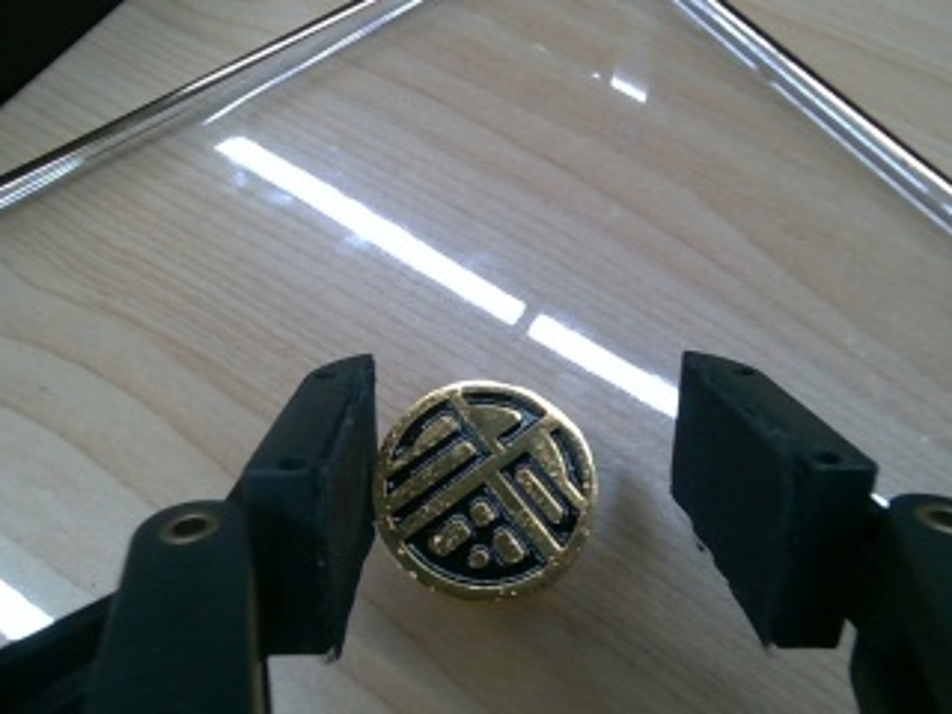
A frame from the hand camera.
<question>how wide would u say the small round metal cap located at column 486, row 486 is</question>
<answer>Best guess: 2.8 cm.</answer>
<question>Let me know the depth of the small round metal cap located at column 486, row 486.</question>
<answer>Roughly 8.7 cm.</answer>
